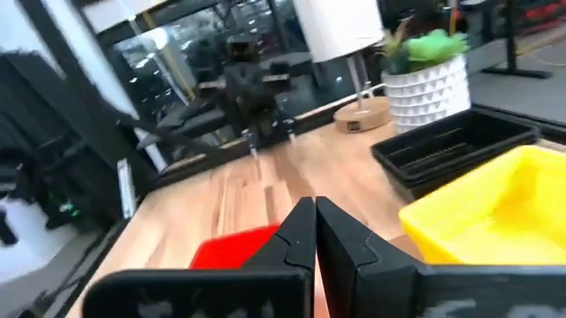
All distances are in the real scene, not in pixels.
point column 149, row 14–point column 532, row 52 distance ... 4.63 m
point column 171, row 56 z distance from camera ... 3.58 m
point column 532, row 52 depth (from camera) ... 3.38 m
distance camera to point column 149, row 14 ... 3.42 m
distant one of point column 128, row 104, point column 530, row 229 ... point column 128, row 104
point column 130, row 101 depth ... 3.66 m
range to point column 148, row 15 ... 3.42 m
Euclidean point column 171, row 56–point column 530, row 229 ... 3.96 m
